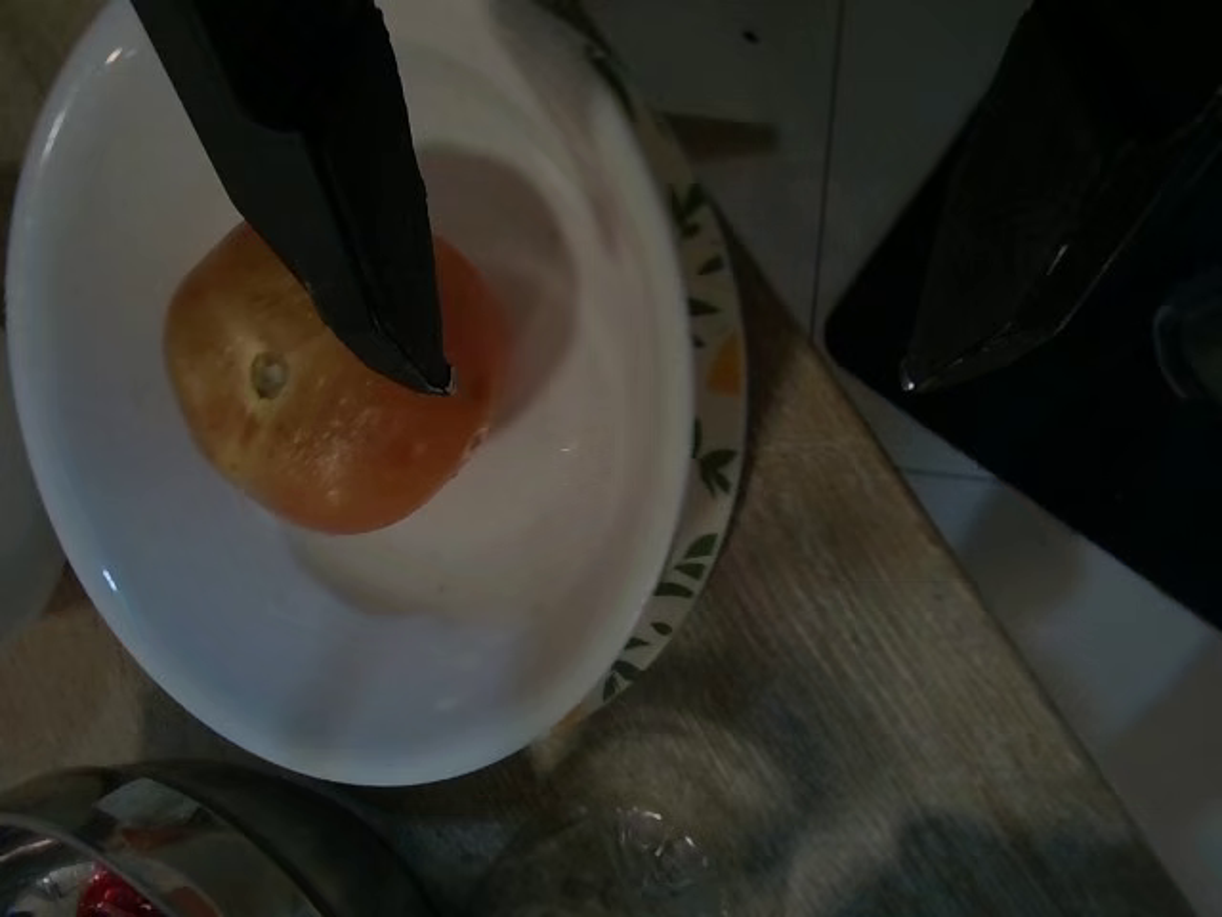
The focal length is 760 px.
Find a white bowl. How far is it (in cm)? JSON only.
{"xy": [478, 652], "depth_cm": 17.3}
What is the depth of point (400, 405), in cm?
14.7
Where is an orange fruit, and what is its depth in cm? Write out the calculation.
Location: (316, 409)
Opposite edges: (169, 371), (504, 394)
Size in the image = √((504 − 169)² + (394 − 371)²) = 336 px
True size ≈ 7.0 cm
Depth = focal length × true size ÷ size in the image = 760 × 7.0 ÷ 336 = 15.8 cm
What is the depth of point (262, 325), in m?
0.143
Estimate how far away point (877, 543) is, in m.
0.161
